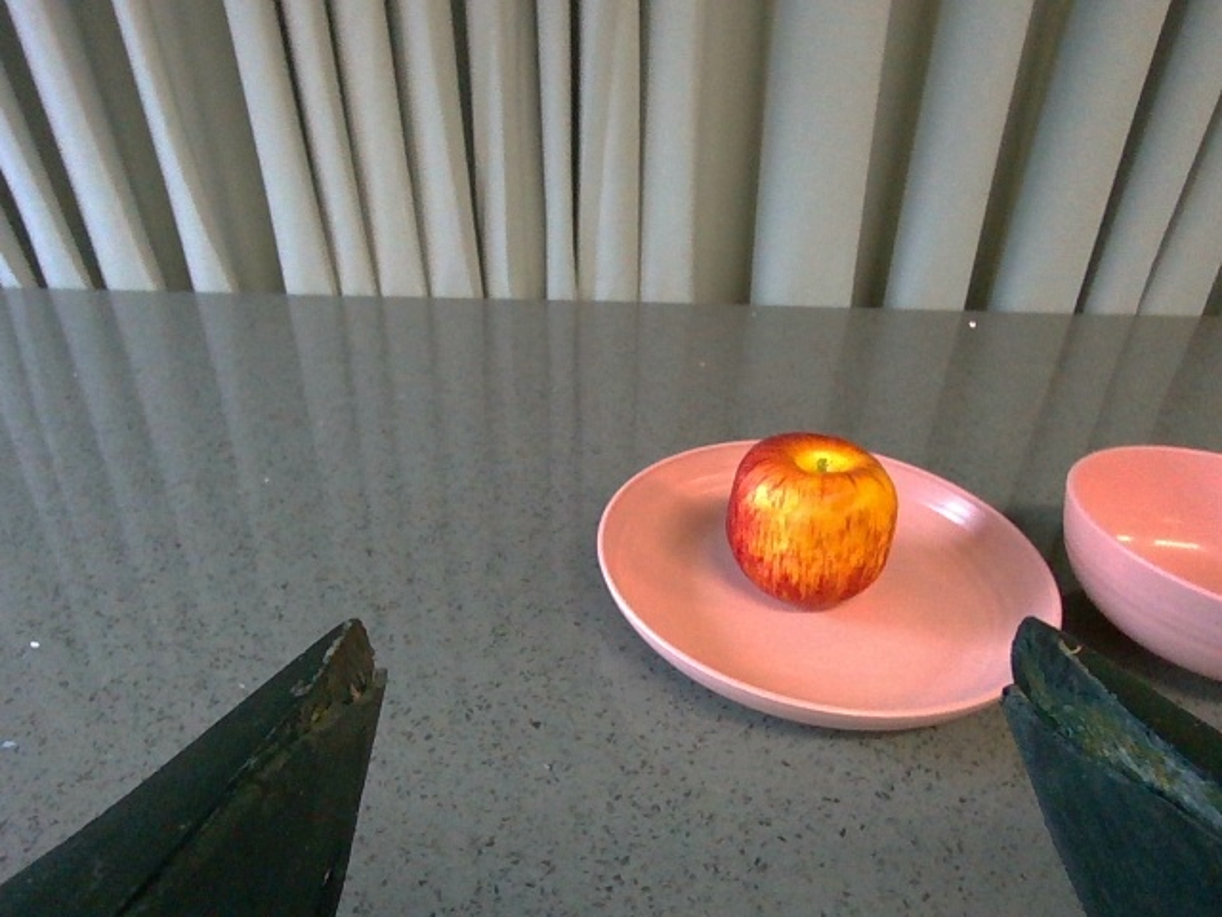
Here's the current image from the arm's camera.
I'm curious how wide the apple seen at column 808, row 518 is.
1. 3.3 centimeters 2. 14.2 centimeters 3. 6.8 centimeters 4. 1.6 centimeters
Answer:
3
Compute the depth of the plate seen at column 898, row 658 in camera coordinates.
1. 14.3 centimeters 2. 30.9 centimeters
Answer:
2
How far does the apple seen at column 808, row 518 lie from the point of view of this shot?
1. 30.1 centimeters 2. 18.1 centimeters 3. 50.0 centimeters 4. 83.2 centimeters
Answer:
1
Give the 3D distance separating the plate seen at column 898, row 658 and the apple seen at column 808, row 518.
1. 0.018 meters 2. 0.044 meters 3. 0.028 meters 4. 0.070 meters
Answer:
4
